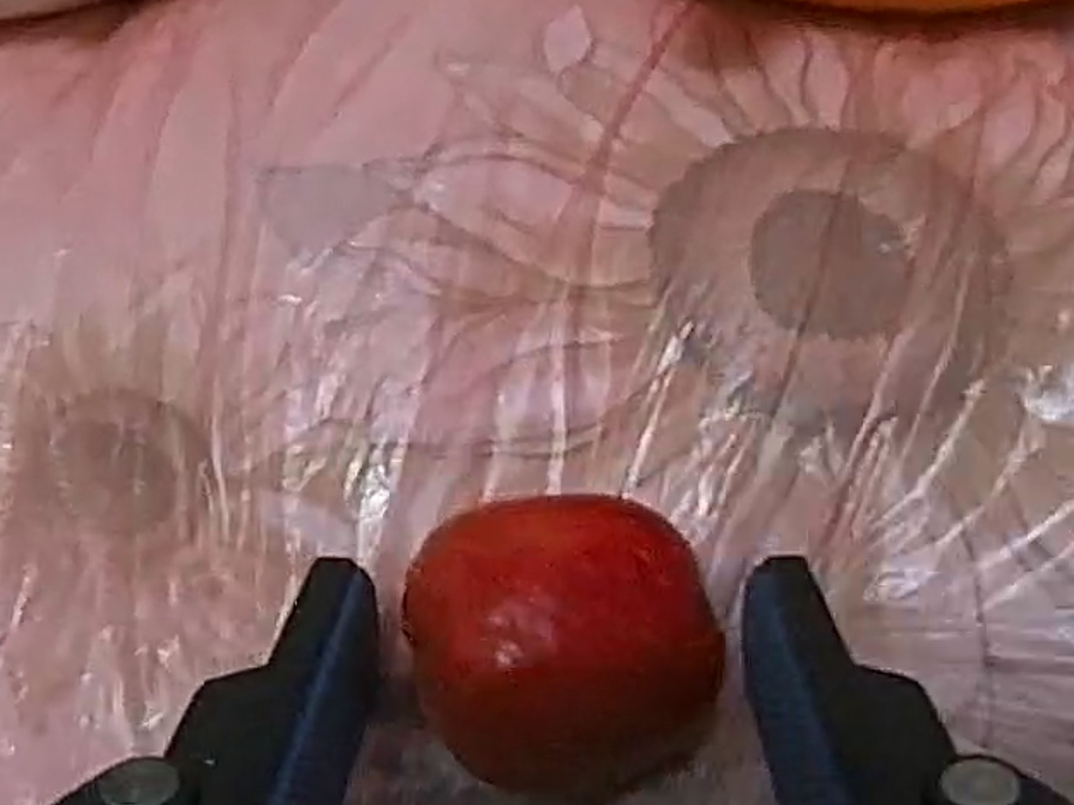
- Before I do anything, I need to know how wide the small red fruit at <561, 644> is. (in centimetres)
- 3.3 centimeters.
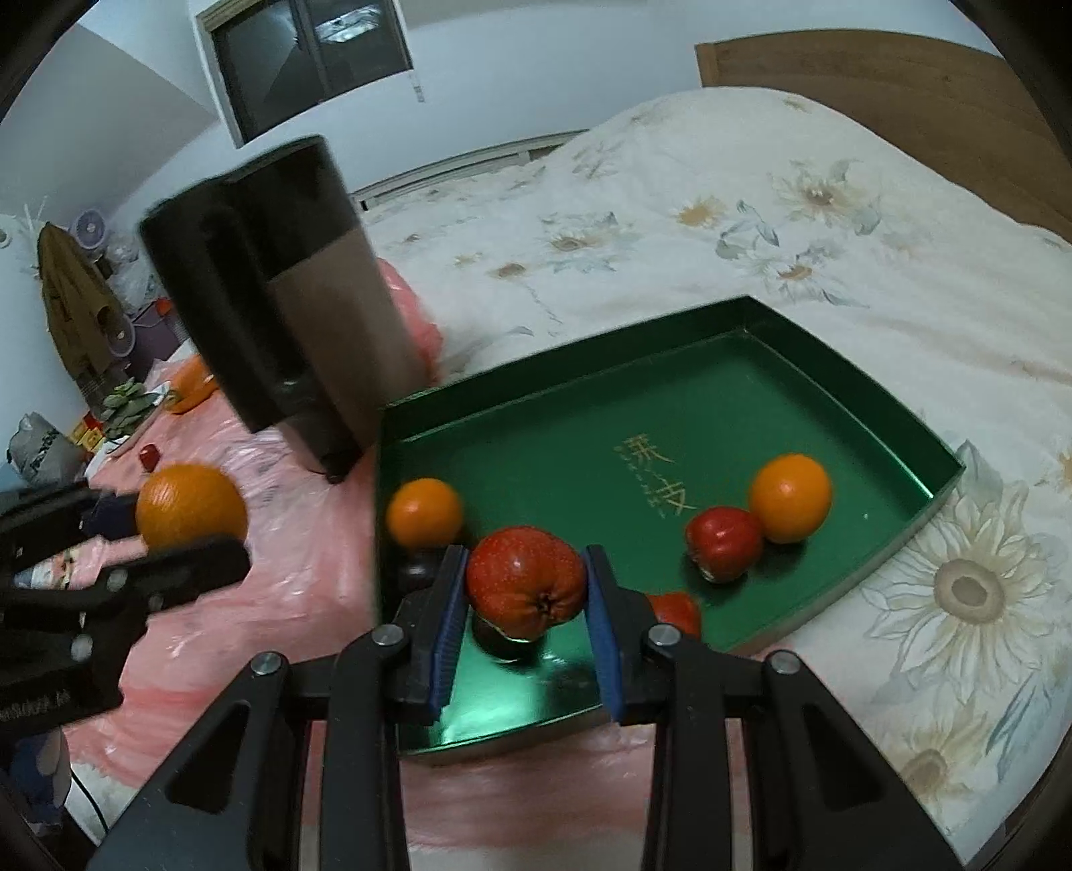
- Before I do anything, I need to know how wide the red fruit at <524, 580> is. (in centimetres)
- 3.1 centimeters.
